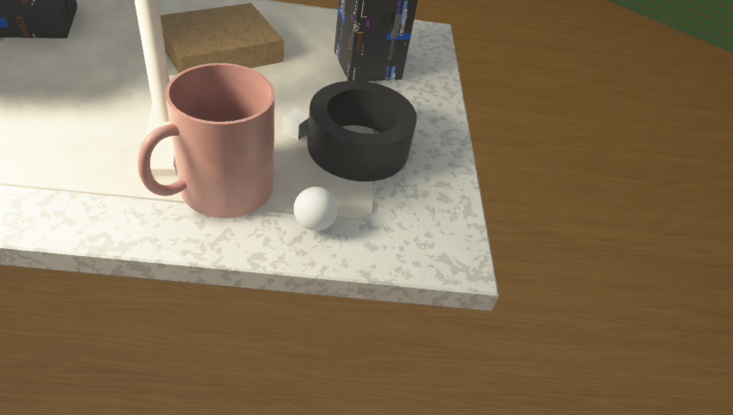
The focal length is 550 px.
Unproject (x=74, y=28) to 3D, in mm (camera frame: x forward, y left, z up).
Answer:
(697, 368, 226)

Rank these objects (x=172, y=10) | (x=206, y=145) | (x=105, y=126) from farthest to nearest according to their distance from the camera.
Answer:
(x=172, y=10), (x=105, y=126), (x=206, y=145)

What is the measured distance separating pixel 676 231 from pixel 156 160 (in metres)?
1.908

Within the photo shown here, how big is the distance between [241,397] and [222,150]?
1.018 metres

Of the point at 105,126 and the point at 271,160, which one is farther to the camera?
the point at 105,126

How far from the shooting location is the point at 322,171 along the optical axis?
0.568 meters

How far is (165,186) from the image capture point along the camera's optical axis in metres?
0.480

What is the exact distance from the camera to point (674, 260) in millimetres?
1831

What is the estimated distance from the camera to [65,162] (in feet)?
1.739

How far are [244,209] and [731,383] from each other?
1586 mm

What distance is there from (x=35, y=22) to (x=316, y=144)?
0.388m

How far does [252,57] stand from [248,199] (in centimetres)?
24.9

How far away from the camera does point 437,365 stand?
1.446 metres

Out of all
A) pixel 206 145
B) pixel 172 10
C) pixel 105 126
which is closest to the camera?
pixel 206 145

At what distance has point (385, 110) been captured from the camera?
0.603 meters

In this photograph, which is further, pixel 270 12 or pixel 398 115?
pixel 270 12

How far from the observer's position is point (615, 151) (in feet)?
7.295

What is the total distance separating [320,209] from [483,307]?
173 mm

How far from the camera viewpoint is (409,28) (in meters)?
0.659

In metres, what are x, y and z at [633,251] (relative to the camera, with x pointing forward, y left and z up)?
(1.838, -0.886, -0.145)

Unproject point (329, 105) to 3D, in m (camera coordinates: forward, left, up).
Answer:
(0.582, 0.039, 0.108)

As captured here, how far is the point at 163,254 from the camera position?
473 millimetres
